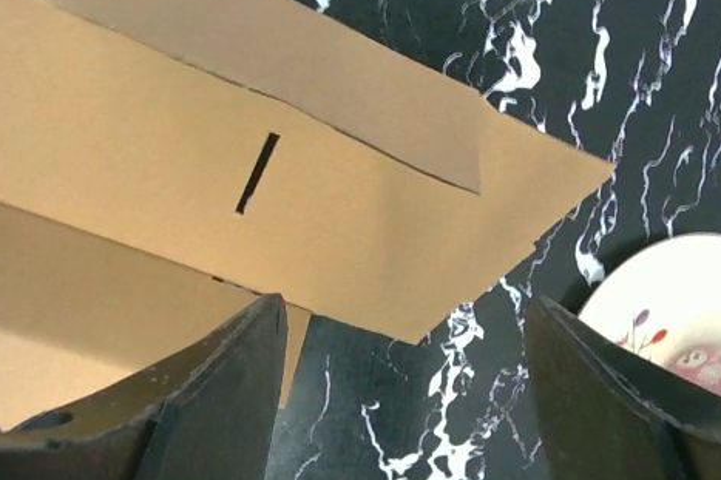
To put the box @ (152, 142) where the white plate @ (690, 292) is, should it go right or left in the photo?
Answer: right
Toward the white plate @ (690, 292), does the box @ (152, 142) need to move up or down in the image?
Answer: down
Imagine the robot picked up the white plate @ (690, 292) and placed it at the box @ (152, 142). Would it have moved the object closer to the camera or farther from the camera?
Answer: closer
